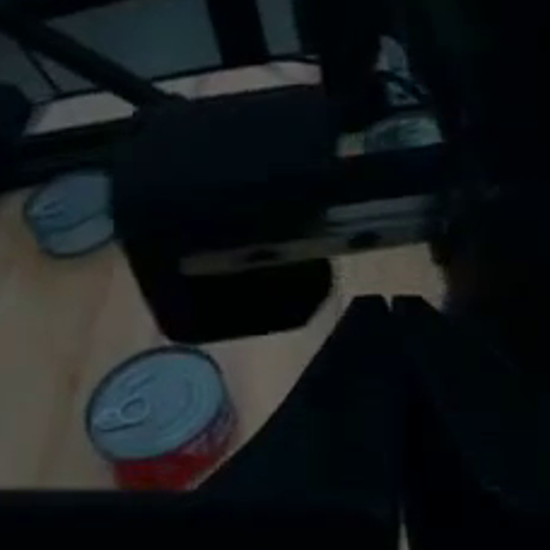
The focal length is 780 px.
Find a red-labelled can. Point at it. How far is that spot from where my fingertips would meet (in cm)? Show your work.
Where the fingertips would meet: at (386, 327), depth ≈ 10.9 cm
Red-labelled can: at (158, 406), depth ≈ 46.2 cm
Ahead = object depth - fingertip depth = 46.2 - 10.9 = 35.3 cm
Right of the fingertips ≈ -10.1 cm
Down from the fingertips ≈ 10.7 cm
Straight-line distance = sqrt(ahead^2 + right^2 + down^2) = sqrt(35.3^2 + (-10.1)^2 + 10.7^2) = 38.2 cm
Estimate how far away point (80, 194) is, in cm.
67.5
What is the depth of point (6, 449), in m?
0.498
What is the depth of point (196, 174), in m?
0.129
